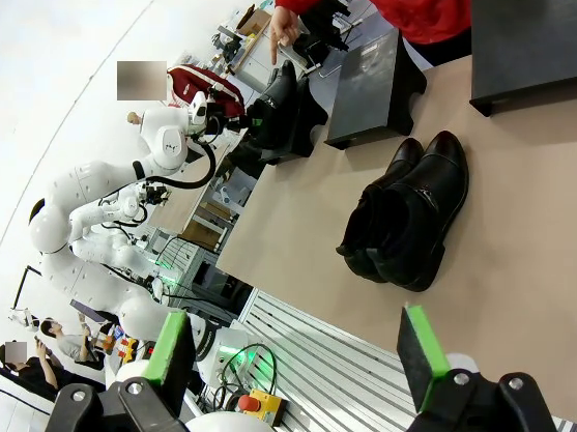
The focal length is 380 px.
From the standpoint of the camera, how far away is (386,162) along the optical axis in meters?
0.73

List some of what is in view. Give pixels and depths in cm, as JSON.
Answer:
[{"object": "dress shoes", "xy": [406, 213], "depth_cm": 48.6}]

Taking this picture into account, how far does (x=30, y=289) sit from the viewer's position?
355.4cm

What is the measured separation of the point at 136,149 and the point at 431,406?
495.2 cm

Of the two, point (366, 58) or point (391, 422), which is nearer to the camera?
point (391, 422)

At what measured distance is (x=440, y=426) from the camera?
0.08 metres

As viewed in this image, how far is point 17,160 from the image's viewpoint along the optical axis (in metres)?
3.70

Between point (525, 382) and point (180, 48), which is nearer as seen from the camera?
point (525, 382)

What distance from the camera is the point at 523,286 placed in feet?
1.22

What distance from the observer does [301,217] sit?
91.7 cm

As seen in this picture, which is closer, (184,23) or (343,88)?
(343,88)

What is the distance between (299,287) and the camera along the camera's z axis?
0.76m

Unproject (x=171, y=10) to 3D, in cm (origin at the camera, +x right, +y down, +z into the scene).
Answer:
(-158.3, -279.3, 441.2)

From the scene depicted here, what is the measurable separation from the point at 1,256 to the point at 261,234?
430.0 centimetres

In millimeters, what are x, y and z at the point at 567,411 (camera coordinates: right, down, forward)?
(270, 189, 253)

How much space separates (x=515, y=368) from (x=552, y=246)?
0.481ft

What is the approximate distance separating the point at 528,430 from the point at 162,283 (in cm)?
213.3

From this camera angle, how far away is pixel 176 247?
8.017ft
